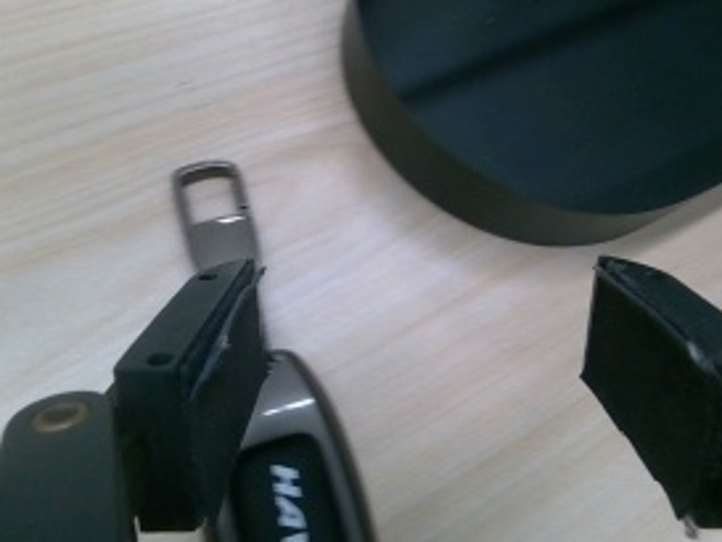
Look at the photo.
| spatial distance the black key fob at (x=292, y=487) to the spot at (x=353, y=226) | 83 mm |
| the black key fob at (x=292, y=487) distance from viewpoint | 143 mm |
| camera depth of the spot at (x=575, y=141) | 215 mm |
